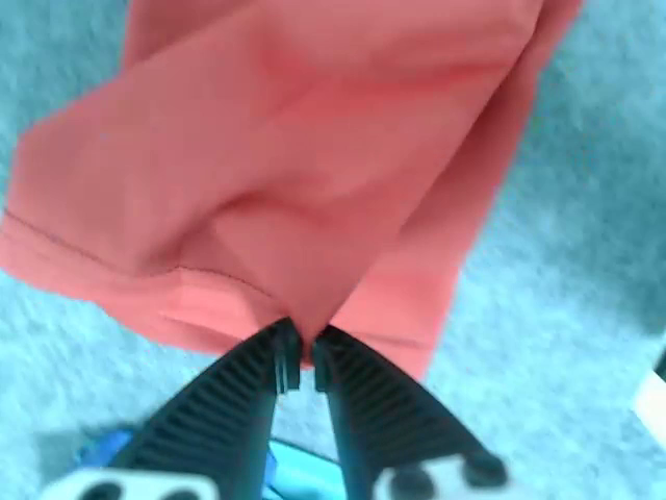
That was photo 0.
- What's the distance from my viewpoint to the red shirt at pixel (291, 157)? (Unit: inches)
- approximately 5.9 inches
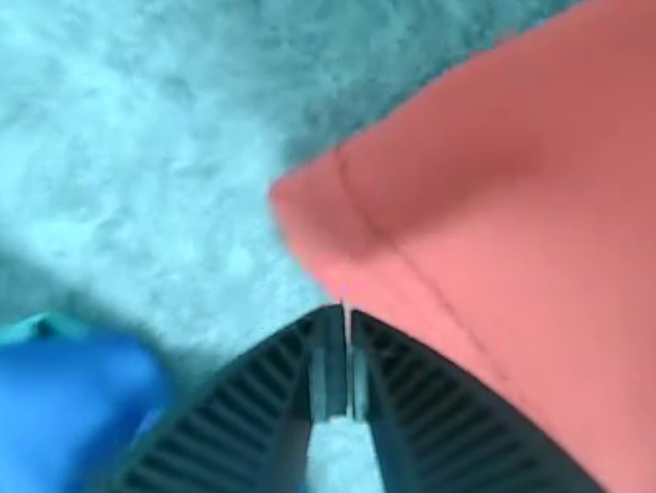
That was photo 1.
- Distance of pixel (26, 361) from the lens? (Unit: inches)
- approximately 6.1 inches
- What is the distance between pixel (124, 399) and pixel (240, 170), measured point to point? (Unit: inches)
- approximately 2.1 inches
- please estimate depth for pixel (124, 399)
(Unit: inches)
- approximately 6.3 inches
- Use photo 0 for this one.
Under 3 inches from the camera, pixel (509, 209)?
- no
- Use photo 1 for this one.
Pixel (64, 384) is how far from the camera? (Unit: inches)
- approximately 6.1 inches
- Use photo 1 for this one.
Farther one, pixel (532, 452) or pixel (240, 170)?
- pixel (240, 170)
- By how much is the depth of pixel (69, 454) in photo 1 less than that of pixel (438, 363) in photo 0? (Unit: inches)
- 1.4 inches
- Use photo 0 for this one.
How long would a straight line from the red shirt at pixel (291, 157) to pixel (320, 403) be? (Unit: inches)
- approximately 4.0 inches
